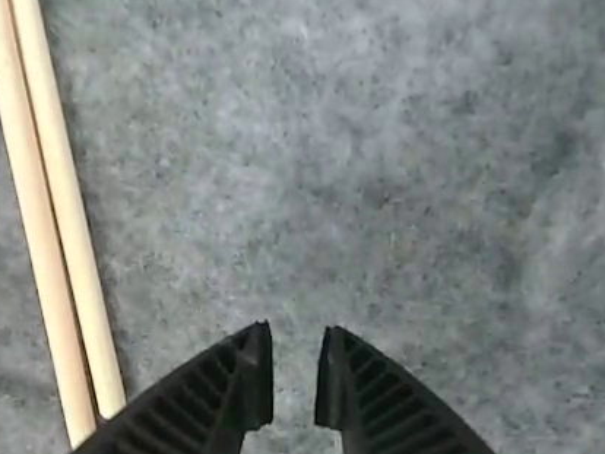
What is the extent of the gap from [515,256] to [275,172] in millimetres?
52

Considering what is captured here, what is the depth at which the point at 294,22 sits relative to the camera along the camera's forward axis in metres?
0.136

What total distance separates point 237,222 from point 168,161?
0.020 meters

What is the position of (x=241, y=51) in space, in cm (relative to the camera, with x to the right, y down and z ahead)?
(-1.2, -3.6, 13.8)

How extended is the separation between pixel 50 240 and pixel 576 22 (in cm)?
11.5

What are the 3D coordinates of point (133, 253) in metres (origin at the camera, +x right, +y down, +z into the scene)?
(-0.036, 0.006, 0.144)

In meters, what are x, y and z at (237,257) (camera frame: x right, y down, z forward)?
(-0.014, 0.007, 0.141)

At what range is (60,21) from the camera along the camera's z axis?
141mm

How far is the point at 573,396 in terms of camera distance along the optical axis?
13.3cm

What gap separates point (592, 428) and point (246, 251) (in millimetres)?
80

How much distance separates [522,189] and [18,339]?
0.113 metres

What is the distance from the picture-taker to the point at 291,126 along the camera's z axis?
0.138 meters

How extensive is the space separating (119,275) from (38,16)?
0.183ft

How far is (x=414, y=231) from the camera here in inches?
5.34

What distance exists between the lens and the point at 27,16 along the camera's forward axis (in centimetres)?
13.8

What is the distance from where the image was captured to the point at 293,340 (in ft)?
0.461

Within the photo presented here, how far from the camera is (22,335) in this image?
147 mm

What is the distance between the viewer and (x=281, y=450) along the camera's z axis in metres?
0.142
